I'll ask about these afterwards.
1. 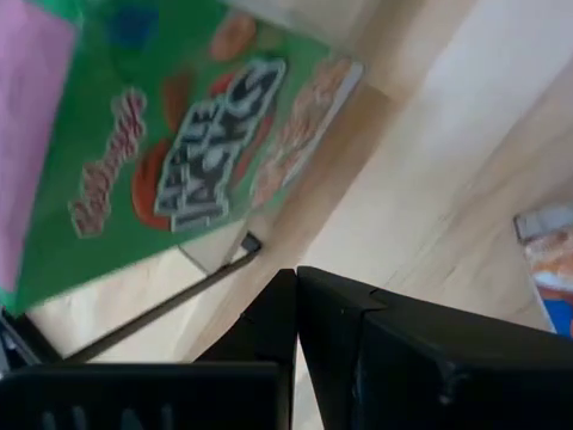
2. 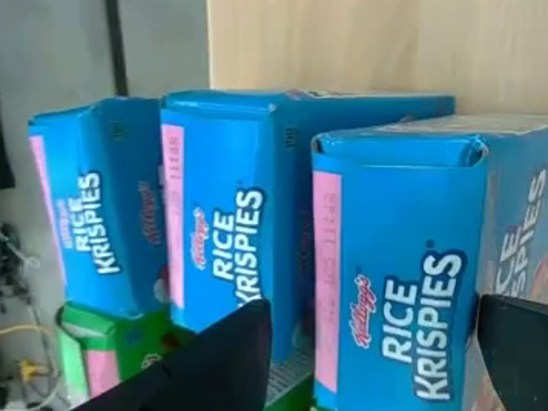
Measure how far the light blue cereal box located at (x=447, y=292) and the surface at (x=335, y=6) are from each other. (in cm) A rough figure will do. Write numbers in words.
Eighteen centimetres.

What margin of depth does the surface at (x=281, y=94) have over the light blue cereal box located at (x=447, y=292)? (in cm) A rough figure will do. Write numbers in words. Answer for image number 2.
Four centimetres.

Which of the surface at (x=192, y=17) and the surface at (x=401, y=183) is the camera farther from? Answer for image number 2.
The surface at (x=192, y=17).

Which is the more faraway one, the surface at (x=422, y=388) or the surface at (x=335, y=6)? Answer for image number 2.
The surface at (x=335, y=6).

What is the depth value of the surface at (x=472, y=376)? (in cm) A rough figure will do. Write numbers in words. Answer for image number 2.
Eleven centimetres.

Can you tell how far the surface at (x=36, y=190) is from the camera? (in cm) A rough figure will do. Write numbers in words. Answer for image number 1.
Seven centimetres.

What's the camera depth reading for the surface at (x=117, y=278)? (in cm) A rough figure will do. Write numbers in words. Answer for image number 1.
Thirty-two centimetres.

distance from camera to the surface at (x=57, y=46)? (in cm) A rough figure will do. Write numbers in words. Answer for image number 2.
One hundred eighty-eight centimetres.

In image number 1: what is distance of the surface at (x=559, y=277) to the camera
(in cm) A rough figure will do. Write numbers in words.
Fourteen centimetres.

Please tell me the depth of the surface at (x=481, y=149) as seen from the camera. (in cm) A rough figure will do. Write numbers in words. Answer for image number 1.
Eighteen centimetres.

